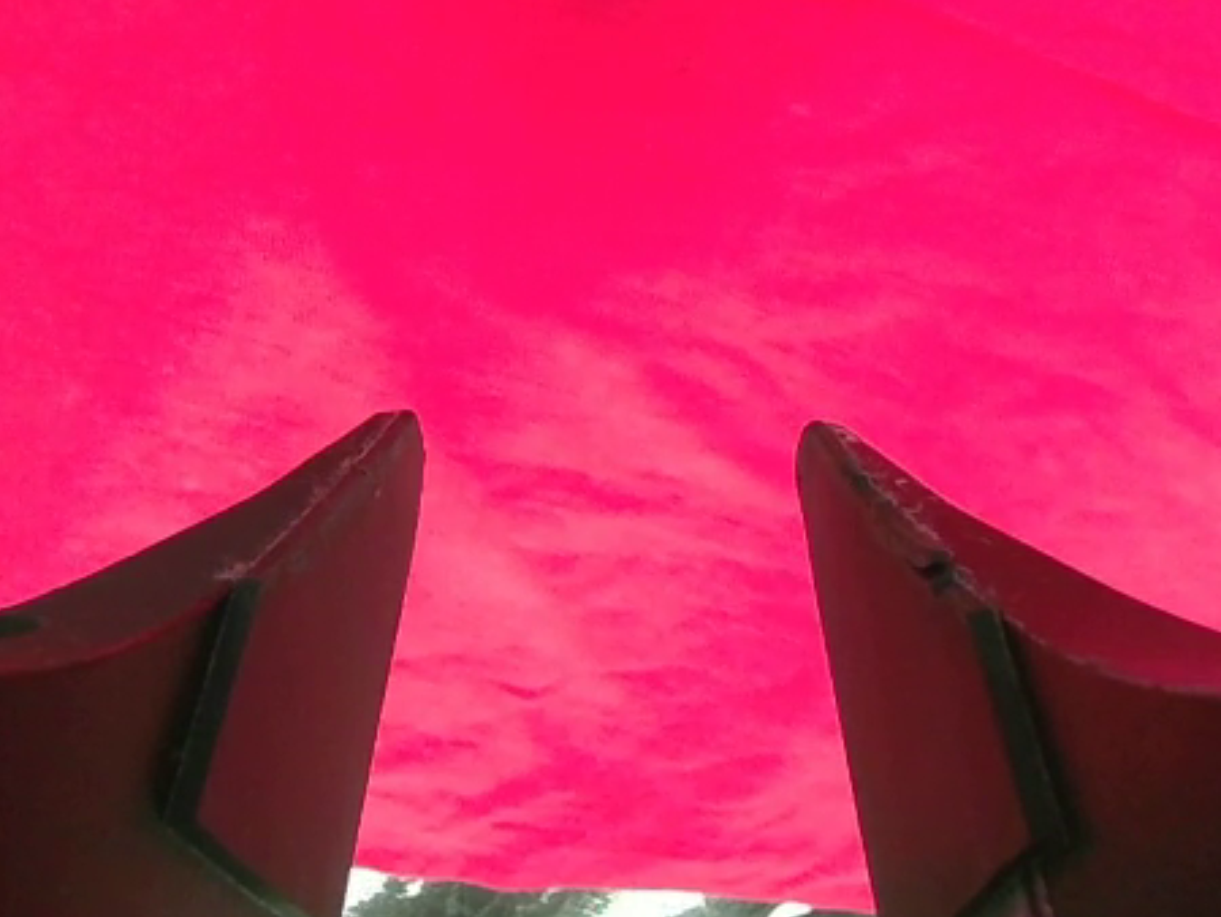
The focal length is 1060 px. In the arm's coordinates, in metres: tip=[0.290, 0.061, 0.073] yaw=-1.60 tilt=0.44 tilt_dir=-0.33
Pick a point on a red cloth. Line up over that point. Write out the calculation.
Red cloth: at (622, 58)
Where the gripper would land: (568, 265)
Offset right in the picture ≈ 0.009 m
Offset up in the picture ≈ 0.040 m
Picture right, in the arm's axes = (cos(yaw), sin(yaw)) = (cos(-1.60), sin(-1.60)) = (-0.029, -1.000)
Picture up, in the arm's axes = (-sin(yaw), cos(yaw)) = (1.000, -0.029)
Move = offset right × picture right + offset up × picture up = 0.009 × (-0.029, -1.000) + 0.040 × (1.000, -0.029) = (0.040, -0.010) m
New position = tip + move = (0.290, 0.061) + (0.040, -0.010) = (0.330, 0.051) m
Length of the move = √(0.040² + (-0.010)²) = 0.041 m
Already lined up (within 0.02 m)? 0.041 ≥ 0.02, so no
